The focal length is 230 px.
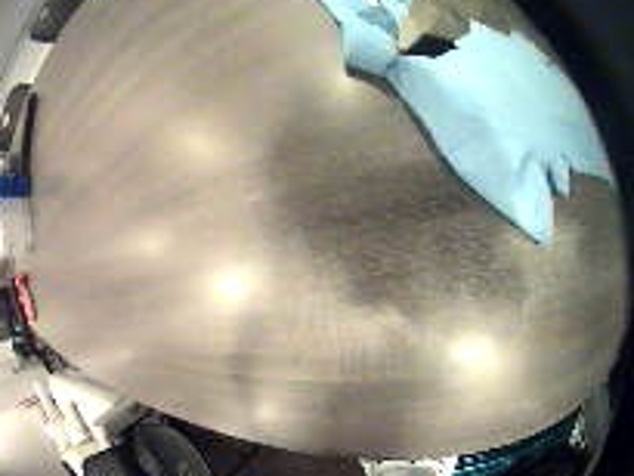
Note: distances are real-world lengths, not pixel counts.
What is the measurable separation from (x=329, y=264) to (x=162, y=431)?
1.186 meters

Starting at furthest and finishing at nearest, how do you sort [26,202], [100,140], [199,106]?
[26,202] → [100,140] → [199,106]

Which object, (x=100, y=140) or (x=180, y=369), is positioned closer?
(x=180, y=369)

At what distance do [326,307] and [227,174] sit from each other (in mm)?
156

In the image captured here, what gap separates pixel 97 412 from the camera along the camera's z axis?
2.443ft

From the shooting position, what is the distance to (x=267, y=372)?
0.210m

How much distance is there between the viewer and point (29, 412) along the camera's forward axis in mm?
875

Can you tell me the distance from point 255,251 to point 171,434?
1.095m

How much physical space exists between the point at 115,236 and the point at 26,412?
462.1 cm

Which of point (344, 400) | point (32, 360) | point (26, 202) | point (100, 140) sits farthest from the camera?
point (32, 360)

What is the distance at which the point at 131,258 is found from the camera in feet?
0.814

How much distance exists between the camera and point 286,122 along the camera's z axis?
0.206 m

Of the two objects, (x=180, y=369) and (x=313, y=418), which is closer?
(x=313, y=418)

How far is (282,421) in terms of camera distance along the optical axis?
0.205 m

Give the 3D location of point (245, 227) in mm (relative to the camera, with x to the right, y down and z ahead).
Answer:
(-65, -12, 214)

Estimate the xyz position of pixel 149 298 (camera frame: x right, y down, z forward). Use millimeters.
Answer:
(-215, 74, 242)

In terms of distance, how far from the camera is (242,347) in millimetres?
215

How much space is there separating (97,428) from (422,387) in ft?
4.868

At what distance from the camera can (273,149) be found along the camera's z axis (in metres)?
0.209

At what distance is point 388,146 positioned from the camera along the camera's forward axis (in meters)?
0.191

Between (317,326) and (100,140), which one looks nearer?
(317,326)

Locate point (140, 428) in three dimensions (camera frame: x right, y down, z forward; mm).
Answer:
(-846, 1005, 693)

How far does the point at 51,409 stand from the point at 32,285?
8.056 feet
